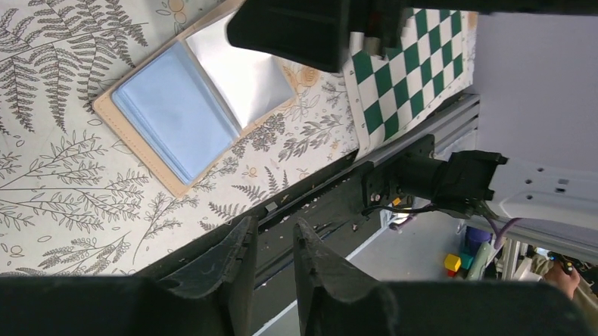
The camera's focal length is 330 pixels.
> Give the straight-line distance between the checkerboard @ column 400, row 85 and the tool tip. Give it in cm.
40.6 cm
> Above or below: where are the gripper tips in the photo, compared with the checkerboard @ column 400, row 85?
below
